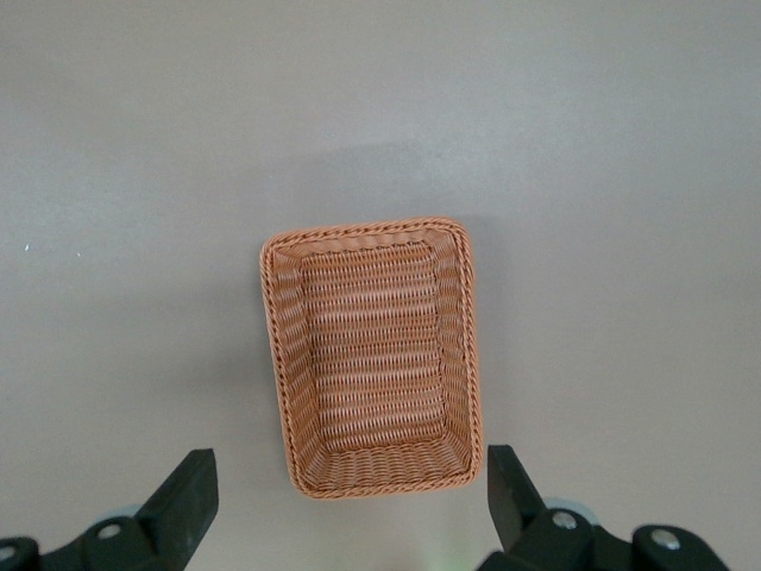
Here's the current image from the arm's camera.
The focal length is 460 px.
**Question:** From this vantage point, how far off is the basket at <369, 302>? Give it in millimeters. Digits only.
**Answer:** 596

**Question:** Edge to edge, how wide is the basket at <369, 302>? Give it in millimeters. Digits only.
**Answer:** 241

